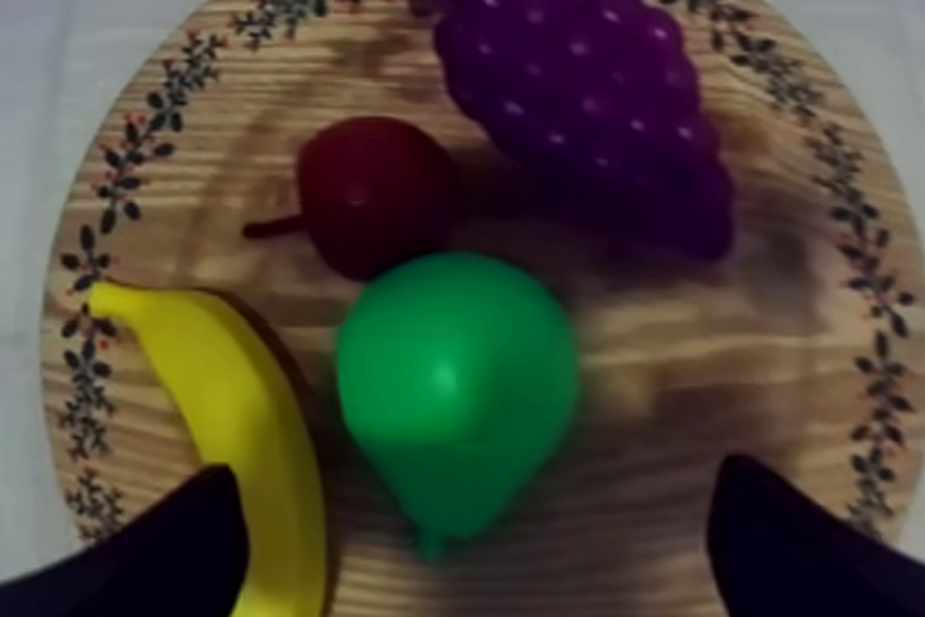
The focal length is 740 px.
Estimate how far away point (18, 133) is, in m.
0.227
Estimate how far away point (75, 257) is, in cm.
21.8
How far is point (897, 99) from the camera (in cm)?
24.3
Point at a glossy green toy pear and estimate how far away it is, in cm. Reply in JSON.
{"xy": [456, 363], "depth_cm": 17.6}
